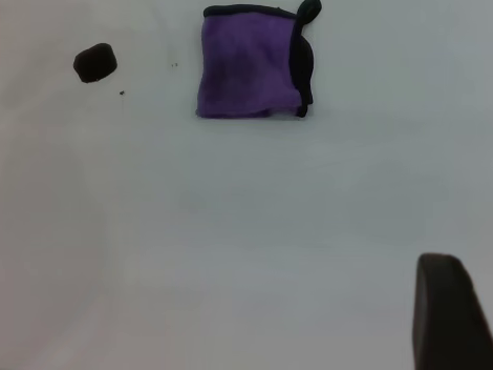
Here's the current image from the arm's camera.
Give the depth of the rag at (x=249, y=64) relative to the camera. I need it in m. 0.585 m
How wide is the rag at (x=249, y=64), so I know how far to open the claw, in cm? 10.3 cm
